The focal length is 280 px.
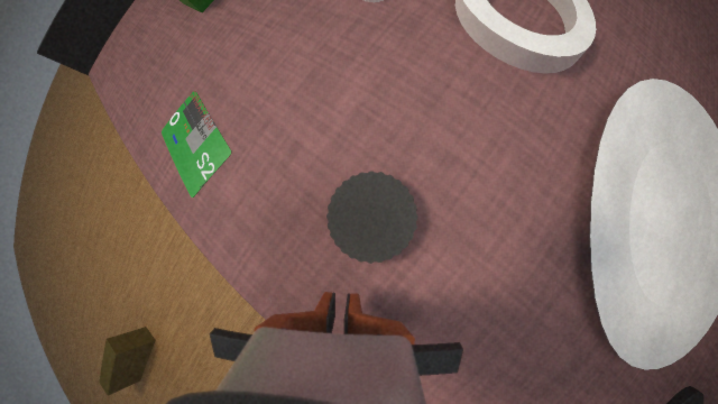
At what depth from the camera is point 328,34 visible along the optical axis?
0.190 meters

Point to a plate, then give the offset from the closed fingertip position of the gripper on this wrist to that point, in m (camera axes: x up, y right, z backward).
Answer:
(652, 225), offset (0.037, 0.223, 0.016)

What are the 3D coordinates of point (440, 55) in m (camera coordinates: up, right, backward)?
(0.101, 0.056, -0.171)

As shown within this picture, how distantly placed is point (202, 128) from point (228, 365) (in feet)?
3.868

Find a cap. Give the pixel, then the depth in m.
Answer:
[371,217], 0.160 m

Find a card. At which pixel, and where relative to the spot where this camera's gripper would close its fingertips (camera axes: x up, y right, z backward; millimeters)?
[195,144], offset (102, -128, -65)

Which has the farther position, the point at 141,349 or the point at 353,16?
the point at 141,349

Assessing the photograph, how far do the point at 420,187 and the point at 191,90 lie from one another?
0.219 meters

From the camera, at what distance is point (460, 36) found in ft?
0.555

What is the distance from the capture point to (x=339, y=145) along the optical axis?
18.1 cm

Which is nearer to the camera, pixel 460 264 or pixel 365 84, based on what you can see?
pixel 460 264

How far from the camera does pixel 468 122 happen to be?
165mm

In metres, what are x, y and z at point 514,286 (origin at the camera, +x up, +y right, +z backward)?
(-0.053, 0.096, -0.152)

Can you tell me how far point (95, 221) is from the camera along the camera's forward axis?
4.168 feet

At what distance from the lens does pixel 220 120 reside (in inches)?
8.02

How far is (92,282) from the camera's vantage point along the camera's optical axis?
1262 mm

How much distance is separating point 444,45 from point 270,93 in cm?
13.2

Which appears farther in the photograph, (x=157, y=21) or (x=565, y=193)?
(x=157, y=21)

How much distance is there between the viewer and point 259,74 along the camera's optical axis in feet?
0.654

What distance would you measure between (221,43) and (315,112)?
134 millimetres
